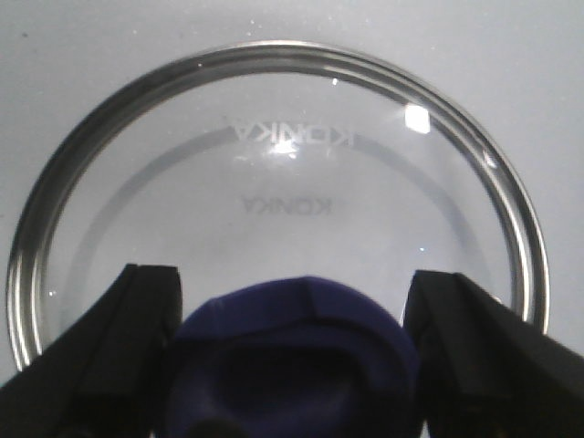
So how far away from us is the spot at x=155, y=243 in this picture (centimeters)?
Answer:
17.2
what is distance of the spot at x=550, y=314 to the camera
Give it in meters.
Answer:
0.177
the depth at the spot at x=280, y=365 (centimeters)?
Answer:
8.8
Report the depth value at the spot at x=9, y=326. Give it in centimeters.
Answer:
15.5
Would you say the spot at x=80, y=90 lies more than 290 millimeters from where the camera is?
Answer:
no
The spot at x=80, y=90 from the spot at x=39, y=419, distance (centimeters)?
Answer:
12.5
